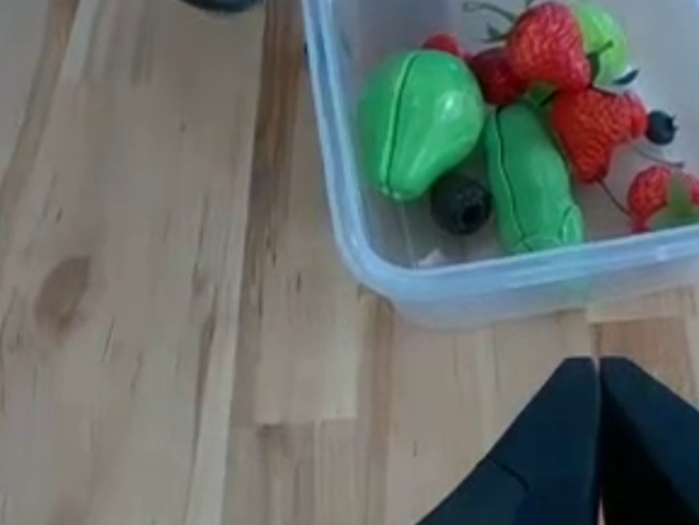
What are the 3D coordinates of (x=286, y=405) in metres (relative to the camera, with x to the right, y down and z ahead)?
(-0.021, 0.051, 0.294)

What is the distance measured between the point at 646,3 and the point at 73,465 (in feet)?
0.976

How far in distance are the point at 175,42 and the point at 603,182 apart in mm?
210

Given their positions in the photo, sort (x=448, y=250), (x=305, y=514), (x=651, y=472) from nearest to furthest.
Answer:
(x=651, y=472)
(x=305, y=514)
(x=448, y=250)

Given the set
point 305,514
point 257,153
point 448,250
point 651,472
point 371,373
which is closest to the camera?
point 651,472

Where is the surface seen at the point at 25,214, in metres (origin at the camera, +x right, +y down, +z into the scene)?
(-0.125, -0.019, 0.348)

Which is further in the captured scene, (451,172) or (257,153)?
(257,153)

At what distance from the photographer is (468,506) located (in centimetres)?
6.5

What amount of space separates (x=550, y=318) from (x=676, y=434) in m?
0.229

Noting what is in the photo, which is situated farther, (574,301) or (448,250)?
(448,250)

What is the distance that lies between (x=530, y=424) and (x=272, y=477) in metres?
0.213

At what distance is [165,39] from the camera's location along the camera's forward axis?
0.392 meters

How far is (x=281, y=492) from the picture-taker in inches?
10.94

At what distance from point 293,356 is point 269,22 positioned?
0.176 meters

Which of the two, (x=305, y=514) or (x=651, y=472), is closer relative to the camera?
(x=651, y=472)

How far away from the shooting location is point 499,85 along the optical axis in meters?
0.326

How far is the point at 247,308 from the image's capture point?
0.316 meters

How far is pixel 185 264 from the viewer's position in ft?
1.077

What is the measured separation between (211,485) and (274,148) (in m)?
0.144

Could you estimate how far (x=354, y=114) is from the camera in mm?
330

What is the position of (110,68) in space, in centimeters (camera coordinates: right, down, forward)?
(-10.4, -8.7, 38.6)

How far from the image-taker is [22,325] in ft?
1.056

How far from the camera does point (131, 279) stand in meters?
0.327
